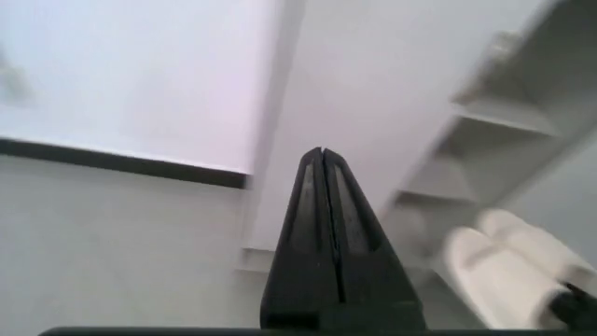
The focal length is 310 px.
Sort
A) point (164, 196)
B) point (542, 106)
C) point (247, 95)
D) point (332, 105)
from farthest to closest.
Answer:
point (164, 196), point (247, 95), point (542, 106), point (332, 105)

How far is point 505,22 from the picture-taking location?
31.9cm

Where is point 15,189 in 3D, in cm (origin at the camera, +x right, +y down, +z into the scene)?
(-72.9, 5.1, 76.3)

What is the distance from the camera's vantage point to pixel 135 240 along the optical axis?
76.7 centimetres

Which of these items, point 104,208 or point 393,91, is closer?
point 393,91

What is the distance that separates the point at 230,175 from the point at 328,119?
516 millimetres

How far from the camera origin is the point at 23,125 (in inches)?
29.06

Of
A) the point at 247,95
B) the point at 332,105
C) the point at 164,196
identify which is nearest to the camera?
the point at 332,105

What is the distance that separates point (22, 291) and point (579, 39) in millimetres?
1166

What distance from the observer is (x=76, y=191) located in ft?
2.61

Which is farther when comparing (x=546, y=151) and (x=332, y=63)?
(x=546, y=151)

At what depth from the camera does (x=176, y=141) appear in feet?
2.56

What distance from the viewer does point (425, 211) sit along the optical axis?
0.78 m

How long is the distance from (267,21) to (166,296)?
654mm

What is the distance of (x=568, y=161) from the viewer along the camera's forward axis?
0.47m

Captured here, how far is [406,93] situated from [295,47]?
154mm

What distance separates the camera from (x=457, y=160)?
0.69m

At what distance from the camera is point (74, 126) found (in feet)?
2.43

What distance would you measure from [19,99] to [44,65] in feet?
0.37

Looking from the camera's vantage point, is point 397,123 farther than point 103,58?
No

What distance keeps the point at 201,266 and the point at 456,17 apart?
740mm

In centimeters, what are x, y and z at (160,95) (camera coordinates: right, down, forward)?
(-31.1, -16.9, 67.9)

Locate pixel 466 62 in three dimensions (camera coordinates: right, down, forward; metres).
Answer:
(0.197, -0.127, 0.350)
